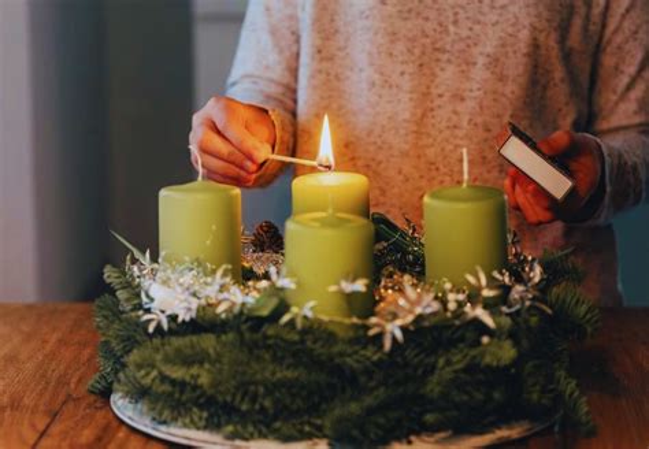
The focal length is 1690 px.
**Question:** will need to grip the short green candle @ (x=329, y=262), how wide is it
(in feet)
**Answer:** 0.2 ft

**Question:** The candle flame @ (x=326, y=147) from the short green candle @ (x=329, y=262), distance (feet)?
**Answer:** 0.7 ft

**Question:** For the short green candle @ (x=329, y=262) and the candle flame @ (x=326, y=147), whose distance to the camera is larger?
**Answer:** The candle flame

